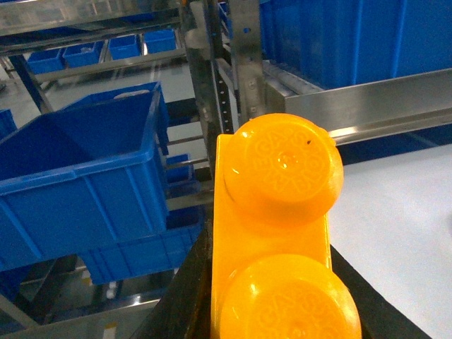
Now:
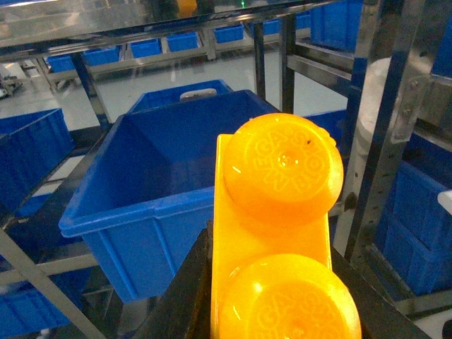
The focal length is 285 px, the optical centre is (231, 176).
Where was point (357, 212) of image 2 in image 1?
hidden
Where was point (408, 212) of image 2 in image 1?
hidden
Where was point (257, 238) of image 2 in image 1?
moved
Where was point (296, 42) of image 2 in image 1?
[223, 46]
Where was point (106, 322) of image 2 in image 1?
[33, 303]
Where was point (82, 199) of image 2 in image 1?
out of view
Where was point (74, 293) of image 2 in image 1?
out of view
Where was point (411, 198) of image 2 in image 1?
hidden
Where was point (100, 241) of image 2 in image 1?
out of view
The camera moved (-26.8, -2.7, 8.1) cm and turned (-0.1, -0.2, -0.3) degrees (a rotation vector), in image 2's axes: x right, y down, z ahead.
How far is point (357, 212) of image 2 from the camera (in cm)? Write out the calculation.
Match in image 1: hidden, so can't triangulate
Depth ≈ 70.7 cm
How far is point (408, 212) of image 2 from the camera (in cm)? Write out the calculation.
Match in image 1: hidden, so can't triangulate
Depth ≈ 69.8 cm
